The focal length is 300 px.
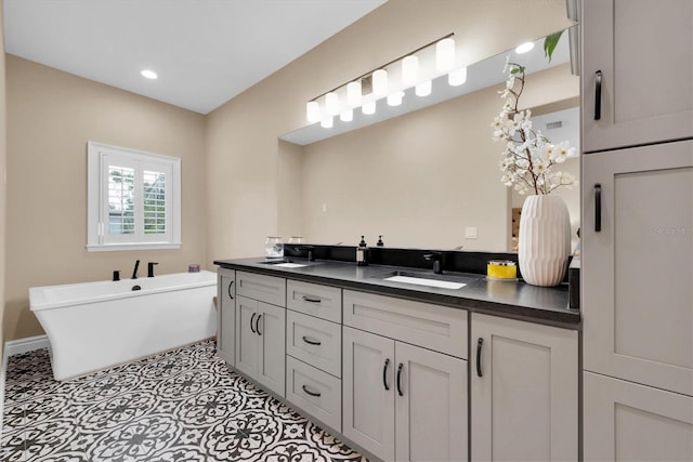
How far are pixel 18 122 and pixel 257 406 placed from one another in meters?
3.51

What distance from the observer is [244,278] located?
7.41 feet

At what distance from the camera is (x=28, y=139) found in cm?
298

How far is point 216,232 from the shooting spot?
4090mm

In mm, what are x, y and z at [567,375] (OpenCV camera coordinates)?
(693, 454, 949)

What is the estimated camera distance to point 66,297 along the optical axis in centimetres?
301

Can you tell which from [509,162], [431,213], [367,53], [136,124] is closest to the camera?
[509,162]

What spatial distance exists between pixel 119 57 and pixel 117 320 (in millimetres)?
2464

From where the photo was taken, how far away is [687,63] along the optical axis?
0.80m

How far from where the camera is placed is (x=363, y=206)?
2.30m

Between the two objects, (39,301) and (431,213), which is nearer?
(431,213)

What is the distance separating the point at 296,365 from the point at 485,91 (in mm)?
1968

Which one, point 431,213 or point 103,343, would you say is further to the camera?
point 103,343

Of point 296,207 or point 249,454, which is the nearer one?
point 249,454

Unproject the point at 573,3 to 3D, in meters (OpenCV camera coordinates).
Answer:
(0.97, -0.97, 1.29)

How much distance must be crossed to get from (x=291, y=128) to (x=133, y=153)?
2128 mm

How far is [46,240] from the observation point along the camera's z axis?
121 inches

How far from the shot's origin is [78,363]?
7.92ft

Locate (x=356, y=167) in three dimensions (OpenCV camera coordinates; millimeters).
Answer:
(80, -494, 2346)

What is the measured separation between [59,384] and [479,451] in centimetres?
295

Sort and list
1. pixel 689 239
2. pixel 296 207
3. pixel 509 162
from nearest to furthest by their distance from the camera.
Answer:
pixel 689 239
pixel 509 162
pixel 296 207

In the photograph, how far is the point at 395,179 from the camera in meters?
2.09

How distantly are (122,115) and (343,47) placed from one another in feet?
9.17
